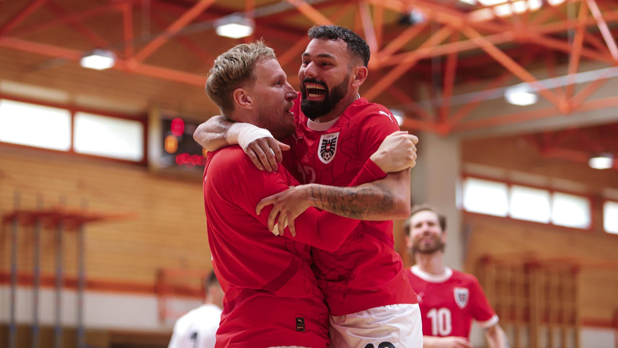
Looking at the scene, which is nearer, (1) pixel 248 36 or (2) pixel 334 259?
(2) pixel 334 259

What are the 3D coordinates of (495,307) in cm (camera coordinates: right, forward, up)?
(548, 2458, -393)

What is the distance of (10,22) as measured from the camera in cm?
1548

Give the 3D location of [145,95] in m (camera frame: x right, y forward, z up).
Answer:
(-3.70, 18.92, 1.76)

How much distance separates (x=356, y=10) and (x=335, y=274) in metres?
15.4

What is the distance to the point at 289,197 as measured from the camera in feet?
14.0

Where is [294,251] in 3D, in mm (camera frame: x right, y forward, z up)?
(-79, 4496, -417)

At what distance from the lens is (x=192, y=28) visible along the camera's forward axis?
17.6m

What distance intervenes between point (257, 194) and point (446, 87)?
54.6 ft

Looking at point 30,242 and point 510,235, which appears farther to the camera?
point 510,235

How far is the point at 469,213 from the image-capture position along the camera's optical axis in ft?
81.6

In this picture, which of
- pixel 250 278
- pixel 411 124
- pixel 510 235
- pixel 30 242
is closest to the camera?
pixel 250 278

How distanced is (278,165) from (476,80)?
20.5 metres

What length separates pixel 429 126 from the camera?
21.7 m

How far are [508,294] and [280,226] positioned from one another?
860 inches

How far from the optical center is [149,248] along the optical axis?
18.6 m

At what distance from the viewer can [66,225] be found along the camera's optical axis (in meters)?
17.3

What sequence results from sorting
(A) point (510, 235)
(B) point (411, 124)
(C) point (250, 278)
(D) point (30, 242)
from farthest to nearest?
(A) point (510, 235) > (B) point (411, 124) > (D) point (30, 242) > (C) point (250, 278)

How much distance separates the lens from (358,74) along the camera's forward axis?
15.7 feet

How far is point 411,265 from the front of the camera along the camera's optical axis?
21938 millimetres

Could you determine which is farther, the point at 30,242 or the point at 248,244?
the point at 30,242

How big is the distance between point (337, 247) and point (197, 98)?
15.9m

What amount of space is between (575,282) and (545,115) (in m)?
7.67
